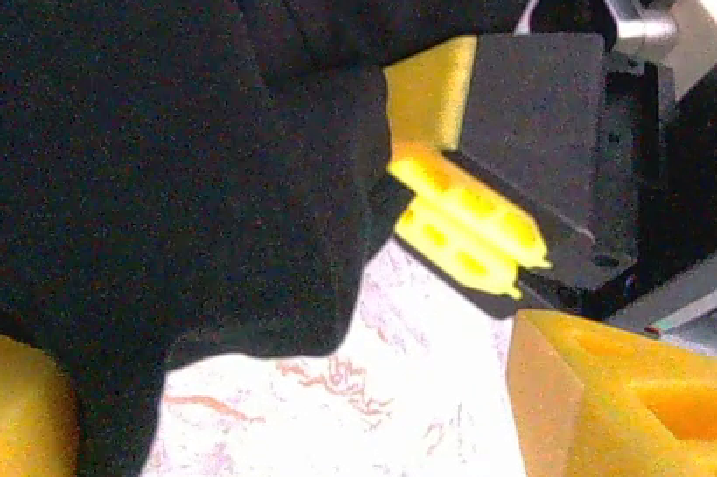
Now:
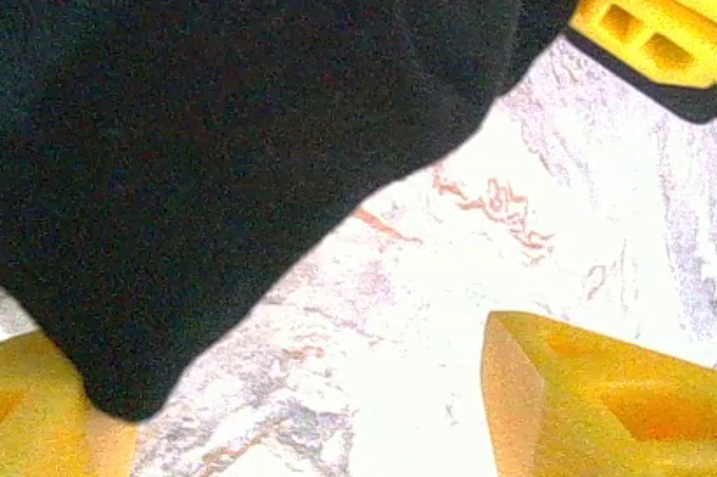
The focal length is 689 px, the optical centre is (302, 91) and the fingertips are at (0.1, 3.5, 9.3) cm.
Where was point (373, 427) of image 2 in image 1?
out of view
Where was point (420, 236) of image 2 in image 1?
[264, 415]
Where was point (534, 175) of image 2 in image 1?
[372, 348]
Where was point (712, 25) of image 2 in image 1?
[496, 249]
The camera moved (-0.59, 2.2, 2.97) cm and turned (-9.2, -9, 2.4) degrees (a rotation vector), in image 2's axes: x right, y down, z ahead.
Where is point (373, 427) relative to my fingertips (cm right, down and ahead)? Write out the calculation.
In image 1: out of view, so can't triangulate
Depth by eye ≈ 16.8 cm
Right of the camera = (x − centre x) × depth ÷ focal length = (373 − 302) × 16.8 ÷ 689 = 1.7 cm
Down from the camera = (y − centre y) × depth ÷ focal length = (427 − 91) × 16.8 ÷ 689 = 8.2 cm
Offset = (right, down, depth) − fingertips = (1.7, 8.2, 16.8) − (0.1, 3.5, 9.3) = (1.6, 4.7, 7.5) cm
Between the fingers? no
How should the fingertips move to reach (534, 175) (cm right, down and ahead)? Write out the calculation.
In image 1: (372, 348)
Lens distortion: small
With the camera's turn undone = (372, 348) rotated by (9.2, 9, -2.4) degrees = (487, 228)
Parallax in y = 228 − 175 = 53 px
Pixels from centre = 228 − 91 = 137 px
Depth = (focal length × move down − pixels from centre × move ahead) ÷ parallax = (689 × 2.2 − 137 × 2.97) ÷ 53 = (1515.8 − 406.89) ÷ 53 = 1108.91 ÷ 53 = 20.9 cm
Right of the camera = (x − centre x) × depth ÷ focal length = (534 − 302) × 20.9 ÷ 689 = 7.0 cm
Down from the camera = (y − centre y) × depth ÷ focal length = (175 − 91) × 20.9 ÷ 689 = 2.5 cm
Offset = (right, down, depth) − fingertips = (7.0, 2.5, 20.9) − (0.1, 3.5, 9.3) = (6.9, -1.0, 11.6) cm
Between the fingers? no
